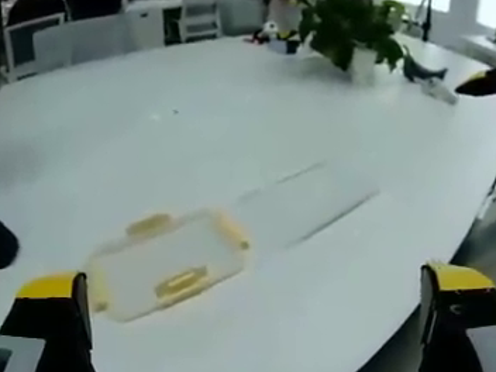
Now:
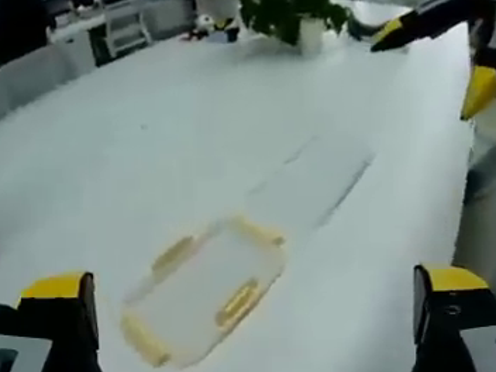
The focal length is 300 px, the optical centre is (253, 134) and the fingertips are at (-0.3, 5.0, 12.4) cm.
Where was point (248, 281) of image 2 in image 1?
[198, 268]
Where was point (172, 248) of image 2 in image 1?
[148, 220]
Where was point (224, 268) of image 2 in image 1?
[186, 251]
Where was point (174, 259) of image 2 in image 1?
[149, 231]
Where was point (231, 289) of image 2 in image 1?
[180, 270]
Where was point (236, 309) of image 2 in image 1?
[179, 287]
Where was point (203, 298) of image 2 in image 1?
[159, 270]
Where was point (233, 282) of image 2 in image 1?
[189, 266]
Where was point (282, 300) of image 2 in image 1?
[229, 296]
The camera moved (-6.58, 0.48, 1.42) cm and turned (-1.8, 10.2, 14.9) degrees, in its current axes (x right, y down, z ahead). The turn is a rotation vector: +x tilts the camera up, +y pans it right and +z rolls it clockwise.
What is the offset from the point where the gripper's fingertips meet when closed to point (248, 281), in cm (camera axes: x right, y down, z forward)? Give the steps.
Match in image 1: (198, 268)
Lens distortion: significant, but it mostly cancels in the depth
Without the rotation = (198, 268) rotated by (1.8, -10.2, -14.9) degrees = (179, 279)
Shift in x = 179 - 248 = -69 px
Pixels from centre = 179 - 253 = -74 px
Depth = (focal length * move right - pixels from centre * move ahead) / shift = (300 * (-6.58) - (-74) * 1.42) / (-69) = (-1974 - (-105.08)) / (-69) = -1868.92 / (-69) = 27.1 cm
Right of the camera ~ -0.5 cm
Down from the camera ~ 14.5 cm
Offset = (right, down, depth) - fingertips = (-0.5, 14.5, 27.1) - (-0.3, 5.0, 12.4) = (-0.2, 9.5, 14.7) cm
Between the fingers? no
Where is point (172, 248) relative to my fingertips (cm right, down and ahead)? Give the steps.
Match in image 1: (148, 220)
Lens distortion: significant, but it mostly cancels in the depth
Without the rotation = (148, 220) rotated by (1.8, -10.2, -14.9) degrees = (113, 249)
Shift in x = 113 - 172 = -59 px
Pixels from centre = 113 - 253 = -140 px
Depth = (focal length * move right - pixels from centre * move ahead) / shift = (300 * (-6.58) - (-140) * 1.42) / (-59) = (-1974 - (-198.8)) / (-59) = -1775.2 / (-59) = 30.1 cm
Right of the camera ~ -8.8 cm
Down from the camera ~ 12.4 cm
Offset = (right, down, depth) - fingertips = (-8.8, 12.4, 30.1) - (-0.3, 5.0, 12.4) = (-8.5, 7.4, 17.7) cm
Between the fingers? no
